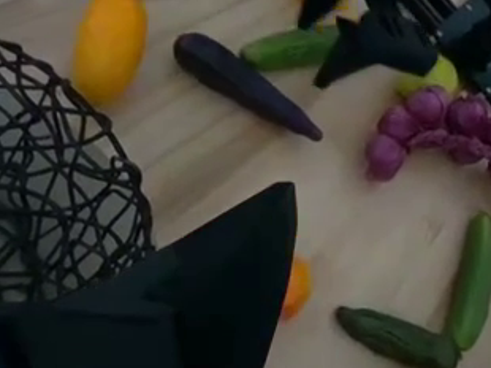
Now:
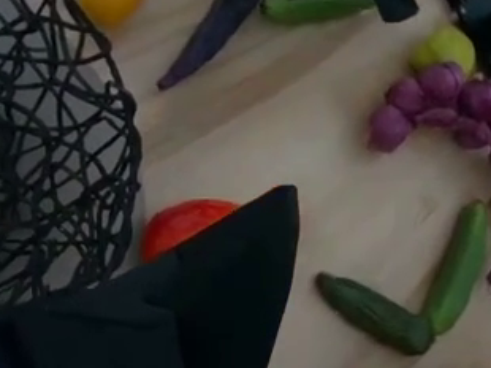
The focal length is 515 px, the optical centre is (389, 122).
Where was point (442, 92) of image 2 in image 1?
[429, 115]
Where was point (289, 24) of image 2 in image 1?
[276, 73]
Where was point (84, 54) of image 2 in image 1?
[87, 135]
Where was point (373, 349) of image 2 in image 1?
out of view
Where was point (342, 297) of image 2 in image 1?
[363, 327]
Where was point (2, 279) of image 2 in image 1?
hidden
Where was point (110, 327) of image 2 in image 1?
on the gripper
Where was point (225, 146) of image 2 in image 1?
[231, 199]
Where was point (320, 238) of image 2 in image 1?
[335, 273]
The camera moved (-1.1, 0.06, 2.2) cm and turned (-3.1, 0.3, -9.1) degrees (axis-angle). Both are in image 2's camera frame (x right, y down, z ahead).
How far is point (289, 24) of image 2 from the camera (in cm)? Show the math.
Match in image 1: (276, 73)
Lens distortion: small
Corrected for the turn = (276, 73) rotated by (3.1, -0.3, 9.1) degrees = (284, 27)
Parallax in x = 284 − 289 = -5 px, too small to triangulate
Depth by eye ≈ 53.8 cm
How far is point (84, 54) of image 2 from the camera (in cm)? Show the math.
Match in image 1: (87, 135)
Lens distortion: small
Corrected for the turn = (87, 135) rotated by (3.1, -0.3, 9.1) degrees = (87, 59)
Parallax in y = 59 − 54 = 5 px, too small to triangulate
Depth by eye ≈ 40.2 cm
